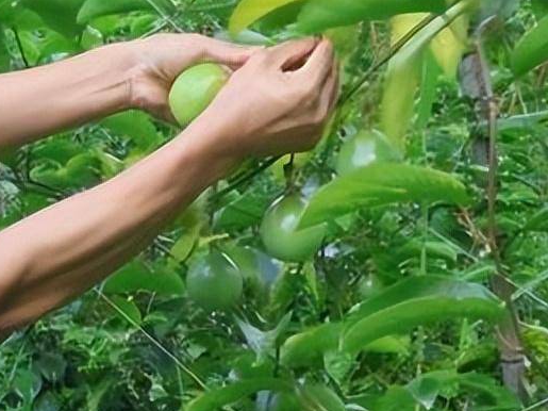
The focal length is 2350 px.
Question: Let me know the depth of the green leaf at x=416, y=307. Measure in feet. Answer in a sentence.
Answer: Its depth is about 5.5 ft.

